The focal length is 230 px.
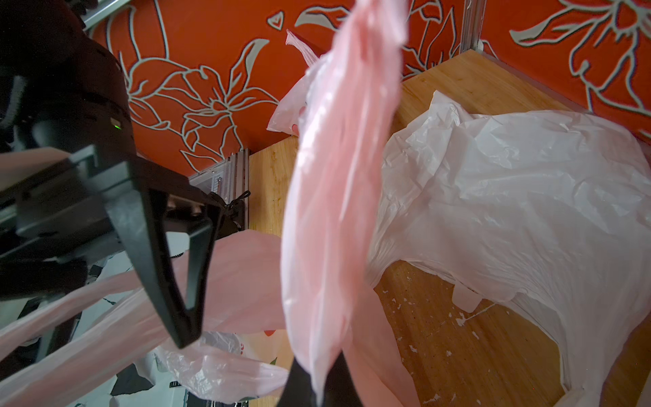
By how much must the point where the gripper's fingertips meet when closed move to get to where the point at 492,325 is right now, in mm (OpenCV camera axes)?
(237, 110, 215)

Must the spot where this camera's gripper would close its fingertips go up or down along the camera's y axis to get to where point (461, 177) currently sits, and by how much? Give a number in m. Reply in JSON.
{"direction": "up", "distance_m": 0.086}

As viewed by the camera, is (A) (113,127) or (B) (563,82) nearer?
(A) (113,127)

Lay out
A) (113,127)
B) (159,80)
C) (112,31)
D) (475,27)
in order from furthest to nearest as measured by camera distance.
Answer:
(475,27) > (159,80) > (112,31) > (113,127)

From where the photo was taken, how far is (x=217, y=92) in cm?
62.8

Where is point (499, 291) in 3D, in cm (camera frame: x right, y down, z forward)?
(25.9, 12.3, 32.4)

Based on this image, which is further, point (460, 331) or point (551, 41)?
point (551, 41)

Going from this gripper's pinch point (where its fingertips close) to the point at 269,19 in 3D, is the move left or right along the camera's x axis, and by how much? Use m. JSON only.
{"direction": "left", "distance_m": 0.116}

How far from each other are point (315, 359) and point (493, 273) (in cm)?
38.0

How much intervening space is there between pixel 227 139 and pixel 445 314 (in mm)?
708

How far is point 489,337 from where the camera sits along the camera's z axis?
0.305m

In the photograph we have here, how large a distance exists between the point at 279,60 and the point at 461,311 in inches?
25.37

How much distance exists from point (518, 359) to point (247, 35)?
0.749m

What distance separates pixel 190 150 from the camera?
2.396ft

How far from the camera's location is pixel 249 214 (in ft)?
1.947

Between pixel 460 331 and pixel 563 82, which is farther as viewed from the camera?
pixel 563 82

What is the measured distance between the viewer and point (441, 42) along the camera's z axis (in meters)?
0.661

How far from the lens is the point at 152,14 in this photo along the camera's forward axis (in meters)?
0.490

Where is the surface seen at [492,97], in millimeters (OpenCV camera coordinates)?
(399, -216, 522)

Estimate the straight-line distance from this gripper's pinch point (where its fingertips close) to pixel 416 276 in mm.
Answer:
331

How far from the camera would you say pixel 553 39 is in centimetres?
45.6

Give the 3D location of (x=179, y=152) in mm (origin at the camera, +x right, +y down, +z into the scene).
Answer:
(-444, -136, 730)

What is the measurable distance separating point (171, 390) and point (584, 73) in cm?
93.5

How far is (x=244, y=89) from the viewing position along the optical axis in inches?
25.03

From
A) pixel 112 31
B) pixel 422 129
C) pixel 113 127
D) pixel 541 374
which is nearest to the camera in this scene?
pixel 113 127

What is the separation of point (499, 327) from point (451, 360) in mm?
78

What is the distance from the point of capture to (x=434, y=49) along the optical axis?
26.36 inches
